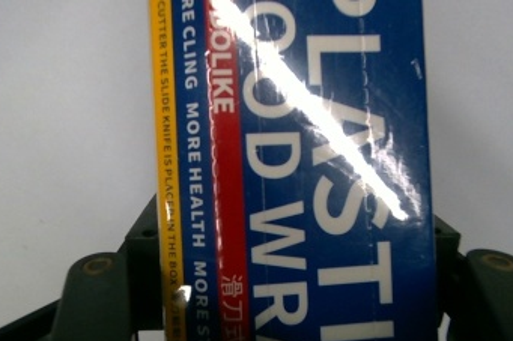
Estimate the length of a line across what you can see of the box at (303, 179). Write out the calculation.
Physical size: about 5.6 cm
Edges: (159, 185), (428, 174)
Apparent size = sqrt((428 - 159)^2 + (185 - 174)^2) = 269 px
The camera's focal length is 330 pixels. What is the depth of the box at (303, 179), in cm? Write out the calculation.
Depth = focal length * physical size / apparent size = 330 * 5.6 / 269 = 6.9 cm
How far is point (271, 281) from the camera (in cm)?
6.7
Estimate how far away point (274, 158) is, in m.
0.067
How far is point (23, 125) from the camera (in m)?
0.149
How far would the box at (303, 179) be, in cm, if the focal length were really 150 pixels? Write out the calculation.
Depth = focal length * physical size / apparent size = 150 * 5.6 / 269 = 3.1 cm
